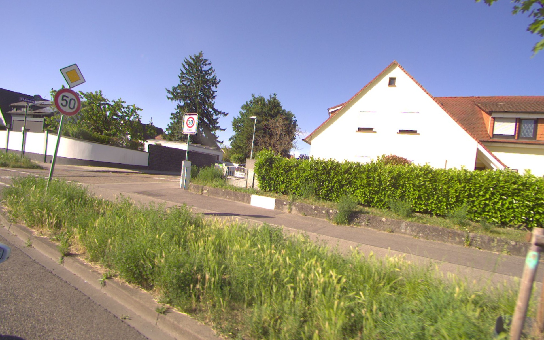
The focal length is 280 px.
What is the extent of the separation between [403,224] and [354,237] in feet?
6.17

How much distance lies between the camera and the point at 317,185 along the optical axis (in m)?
9.46

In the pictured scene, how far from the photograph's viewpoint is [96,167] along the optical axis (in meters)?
18.8

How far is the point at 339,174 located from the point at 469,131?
9.58m

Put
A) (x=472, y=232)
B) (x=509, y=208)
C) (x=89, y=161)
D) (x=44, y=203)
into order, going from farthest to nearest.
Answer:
(x=89, y=161) > (x=509, y=208) > (x=472, y=232) > (x=44, y=203)

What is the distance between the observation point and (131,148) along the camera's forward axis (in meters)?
20.3

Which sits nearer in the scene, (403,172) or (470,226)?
(470,226)

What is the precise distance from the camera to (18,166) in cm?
1448

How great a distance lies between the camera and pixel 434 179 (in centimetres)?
812

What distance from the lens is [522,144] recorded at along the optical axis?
47.5 feet

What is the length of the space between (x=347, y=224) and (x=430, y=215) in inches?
94.9

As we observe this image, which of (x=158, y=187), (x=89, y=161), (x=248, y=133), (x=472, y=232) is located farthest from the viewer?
(x=248, y=133)

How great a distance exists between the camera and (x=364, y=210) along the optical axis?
8.53 m

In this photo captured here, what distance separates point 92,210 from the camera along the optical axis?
5.75m

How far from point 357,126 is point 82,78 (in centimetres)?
1398

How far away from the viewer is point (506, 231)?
23.1 feet

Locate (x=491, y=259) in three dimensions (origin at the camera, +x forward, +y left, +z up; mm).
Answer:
(5894, -4594, -1655)

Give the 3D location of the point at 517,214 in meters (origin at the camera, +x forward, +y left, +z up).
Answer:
(7.26, -6.34, -0.91)

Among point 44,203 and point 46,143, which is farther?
point 46,143

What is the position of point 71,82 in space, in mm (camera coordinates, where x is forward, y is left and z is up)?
(6336, 4576, 2079)

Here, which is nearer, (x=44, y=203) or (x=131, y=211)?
(x=44, y=203)

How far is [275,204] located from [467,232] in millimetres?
5369

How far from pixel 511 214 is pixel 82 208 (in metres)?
10.2
